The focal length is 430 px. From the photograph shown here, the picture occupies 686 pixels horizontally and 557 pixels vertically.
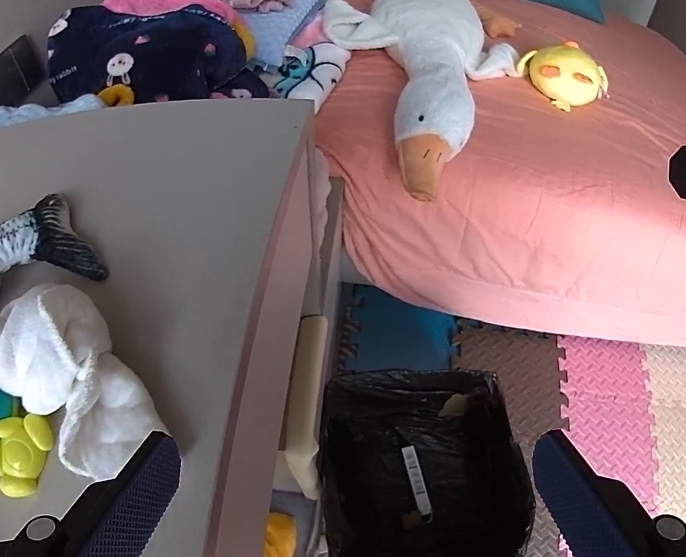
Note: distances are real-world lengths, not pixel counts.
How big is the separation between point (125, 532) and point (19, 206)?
30.3 cm

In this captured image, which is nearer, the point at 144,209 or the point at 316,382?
the point at 144,209

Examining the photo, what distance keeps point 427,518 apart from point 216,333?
74.3 cm

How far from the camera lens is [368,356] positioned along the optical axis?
3.309ft

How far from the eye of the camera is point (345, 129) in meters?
0.733

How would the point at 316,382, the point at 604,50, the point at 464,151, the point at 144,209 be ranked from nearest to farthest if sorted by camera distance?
the point at 144,209 < the point at 316,382 < the point at 464,151 < the point at 604,50

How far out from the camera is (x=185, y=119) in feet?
1.025

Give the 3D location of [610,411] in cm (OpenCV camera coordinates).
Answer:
(68.2, 32.2, 90.6)

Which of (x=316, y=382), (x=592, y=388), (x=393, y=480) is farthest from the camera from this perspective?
(x=592, y=388)

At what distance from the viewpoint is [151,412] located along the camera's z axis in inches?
6.65

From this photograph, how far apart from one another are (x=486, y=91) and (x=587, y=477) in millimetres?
947

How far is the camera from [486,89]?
866 mm

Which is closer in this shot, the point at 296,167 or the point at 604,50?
the point at 296,167

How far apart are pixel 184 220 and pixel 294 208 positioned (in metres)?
0.086

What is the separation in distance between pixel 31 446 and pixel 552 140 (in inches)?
36.46

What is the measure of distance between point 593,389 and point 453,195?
2.131ft

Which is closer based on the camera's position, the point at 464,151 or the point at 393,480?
the point at 464,151

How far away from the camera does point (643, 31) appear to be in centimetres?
144.2

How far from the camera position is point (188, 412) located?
18.2 cm

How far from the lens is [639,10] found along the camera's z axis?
262.4 centimetres

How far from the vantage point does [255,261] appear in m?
0.232

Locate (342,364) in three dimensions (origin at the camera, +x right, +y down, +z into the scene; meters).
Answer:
(-0.001, 0.199, 0.994)

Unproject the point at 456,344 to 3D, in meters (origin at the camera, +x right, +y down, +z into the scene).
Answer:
(0.279, 0.159, 1.026)
